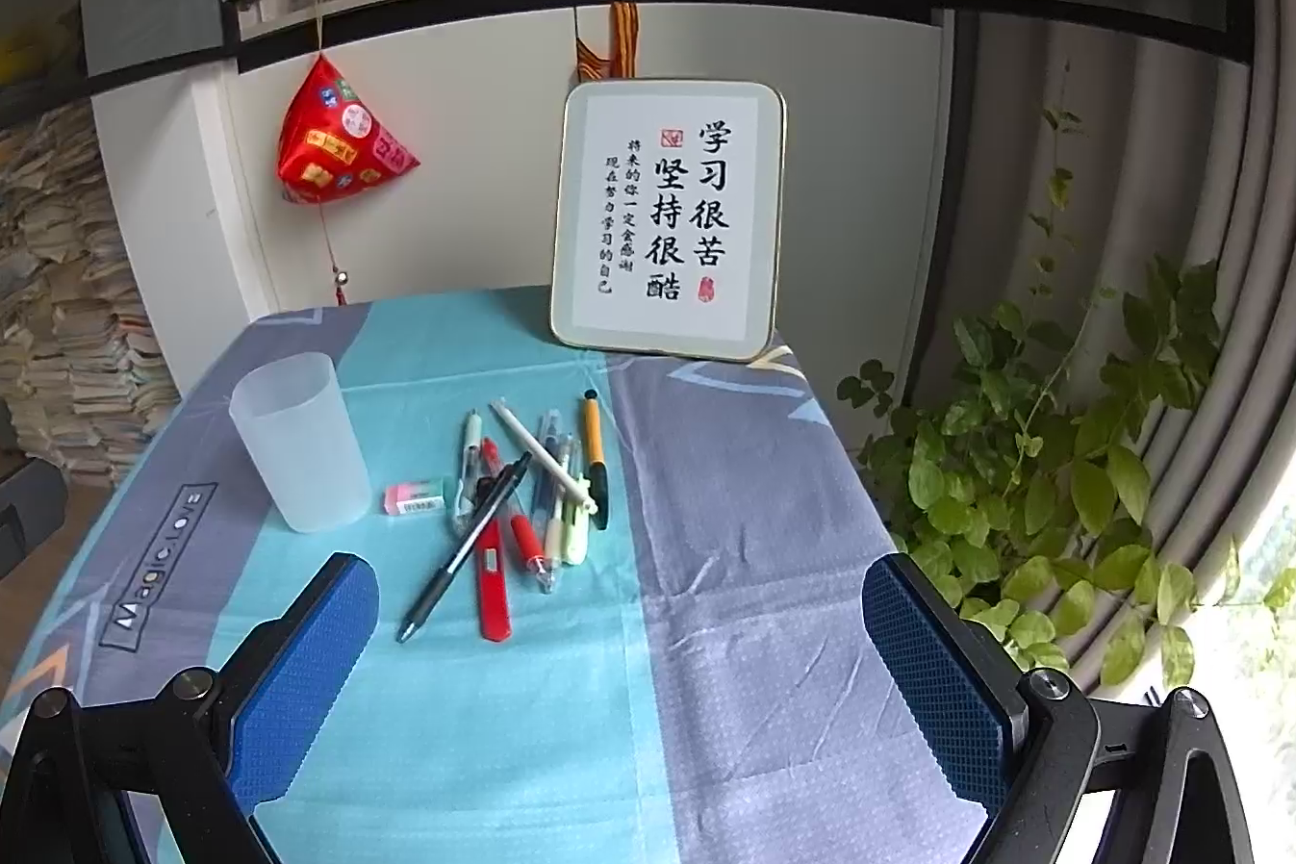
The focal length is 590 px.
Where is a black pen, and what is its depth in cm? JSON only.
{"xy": [512, 474], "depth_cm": 35.4}
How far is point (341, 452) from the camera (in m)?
0.331
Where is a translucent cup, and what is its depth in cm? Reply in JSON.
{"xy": [298, 440], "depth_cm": 30.4}
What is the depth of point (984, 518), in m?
0.499
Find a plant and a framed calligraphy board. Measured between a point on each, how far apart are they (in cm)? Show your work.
Plant: at (1014, 492), depth ≈ 51.7 cm
Framed calligraphy board: at (673, 170), depth ≈ 47.4 cm
Offset in the image plane ≈ 46.9 cm
Depth offset = 51.7 − 47.4 = 4.3 cm
Straight-line distance = √(offset in the image plane² + depth offset²) = √(46.9² + 4.3²) = 47.1 cm
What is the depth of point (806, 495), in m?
0.357
